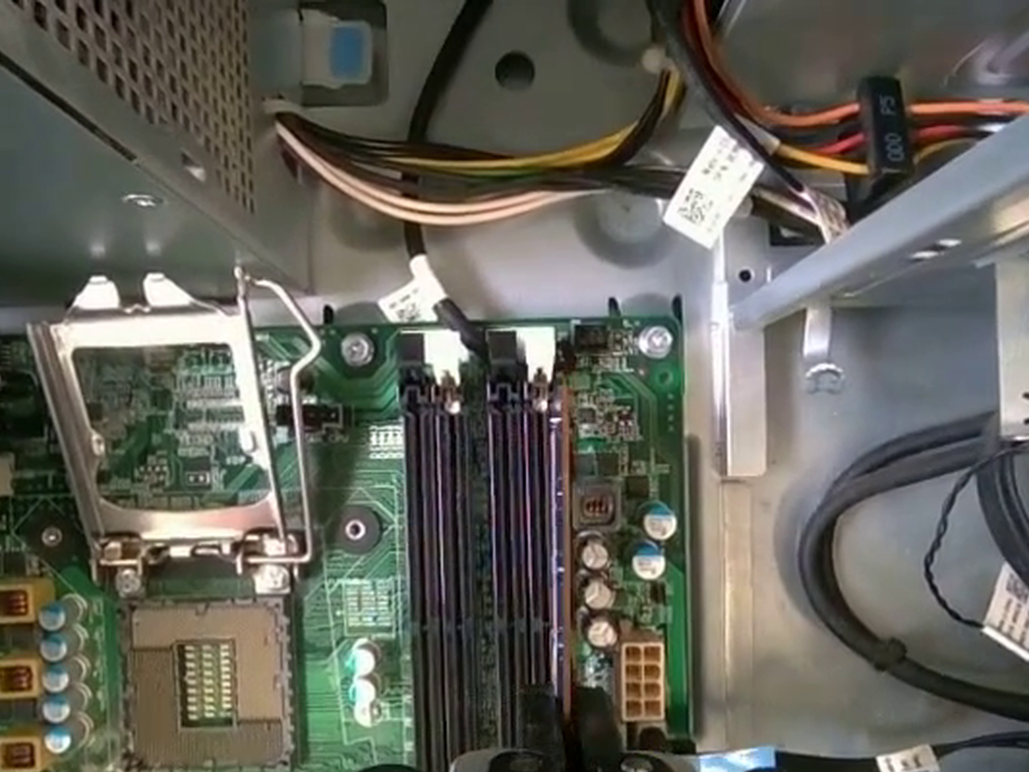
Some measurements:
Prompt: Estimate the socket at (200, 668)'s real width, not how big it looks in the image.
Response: About 3.9 cm.

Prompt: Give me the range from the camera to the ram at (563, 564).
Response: About 17.8 cm.

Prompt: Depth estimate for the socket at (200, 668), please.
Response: About 18.6 cm.

